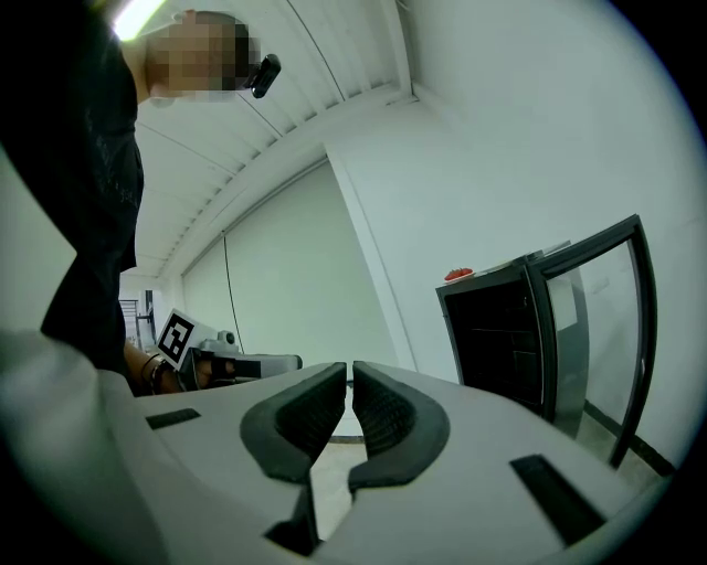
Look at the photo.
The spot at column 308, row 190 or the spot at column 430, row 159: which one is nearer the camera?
spot at column 430, row 159
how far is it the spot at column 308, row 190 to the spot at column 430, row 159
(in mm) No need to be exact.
1124
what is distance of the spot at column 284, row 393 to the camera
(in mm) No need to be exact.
63
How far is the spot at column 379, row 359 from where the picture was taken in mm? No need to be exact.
1171
